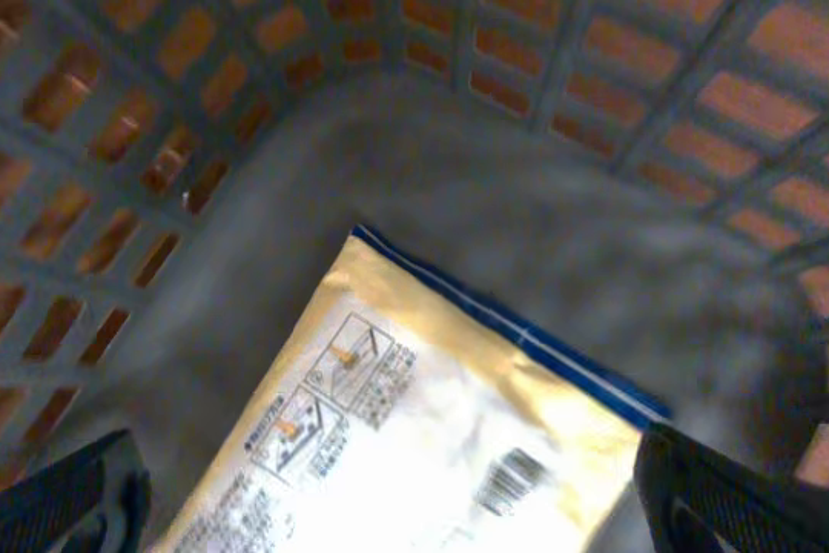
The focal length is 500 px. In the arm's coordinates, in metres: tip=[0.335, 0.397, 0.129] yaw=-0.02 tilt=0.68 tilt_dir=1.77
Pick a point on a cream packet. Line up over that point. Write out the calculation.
Cream packet: pixel (422, 415)
Where the gripper would land: (432, 419)
Gap right in the image ≈ -0.004 m
Gap up in the image ≈ 0.001 m
Image right, in the arm's axes = (cos(yaw), sin(yaw)) = (cos(-0.02), sin(-0.02)) = (1.000, -0.020)
Image up, in the arm's axes = (-sin(yaw), cos(yaw)) = (0.020, 1.000)
Move = gap right · image right + gap up · image up = -0.004 · (1.000, -0.020) + 0.001 · (0.020, 1.000) = (-0.004, 0.001) m
Target = tip + move = (0.335, 0.397) + (-0.004, 0.001) = (0.331, 0.398) m
Distance to move = √((-0.004)² + 0.001²) = 0.004 m
Lined up to begin with (within 0.02 m)? 0.004 < 0.02, so yes
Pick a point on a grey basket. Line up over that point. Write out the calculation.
Grey basket: pixel (83, 154)
Where the gripper would land: (432, 419)
Gap right in the image ≈ -0.101 m
Gap up in the image ≈ 0.080 m
Image right, in the arm's axes = (cos(yaw), sin(yaw)) = (cos(-0.02), sin(-0.02)) = (1.000, -0.020)
Image up, in the arm's axes = (-sin(yaw), cos(yaw)) = (0.020, 1.000)
Move = gap right · image right + gap up · image up = -0.101 · (1.000, -0.020) + 0.080 · (0.020, 1.000) = (-0.099, 0.082) m
Target = tip + move = (0.335, 0.397) + (-0.099, 0.082) = (0.236, 0.479) m
Distance to move = √((-0.099)² + 0.082²) = 0.129 m
Lined up to begin with (within 0.02 m)? 0.129 ≥ 0.02, so no
